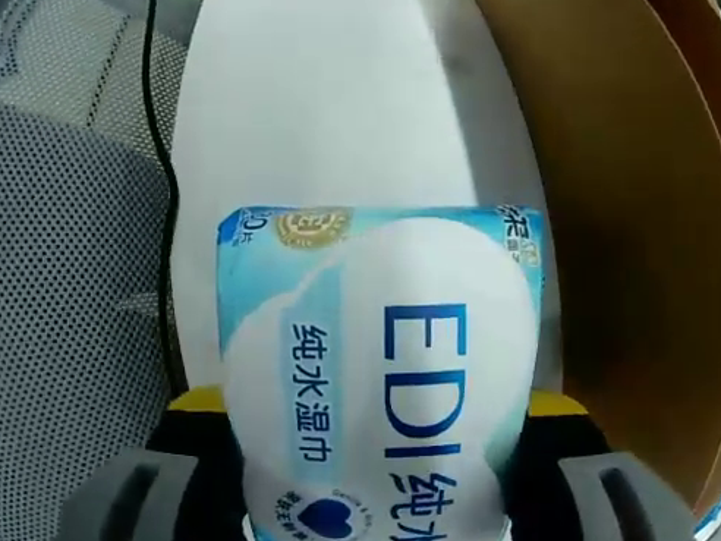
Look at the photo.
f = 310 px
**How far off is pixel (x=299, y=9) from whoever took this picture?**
0.124 m, roughly.

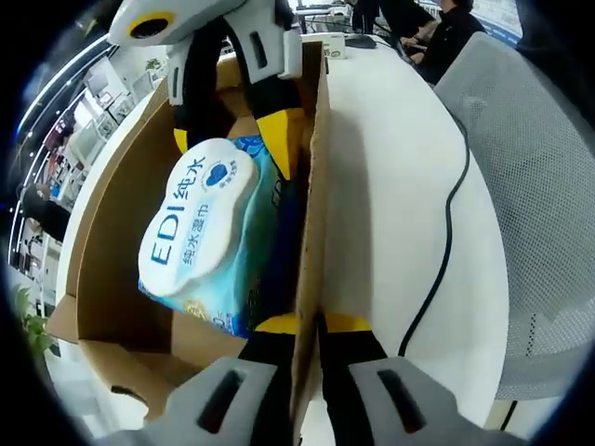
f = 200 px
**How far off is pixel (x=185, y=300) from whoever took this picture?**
0.080 m, roughly.

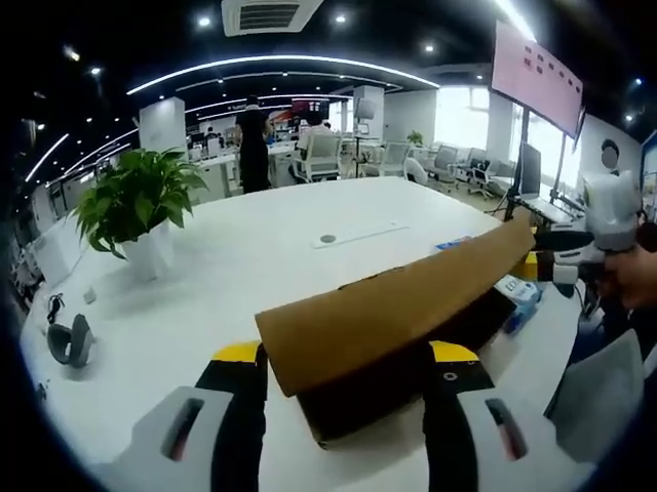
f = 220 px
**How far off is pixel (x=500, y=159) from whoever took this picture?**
3.378 m, roughly.

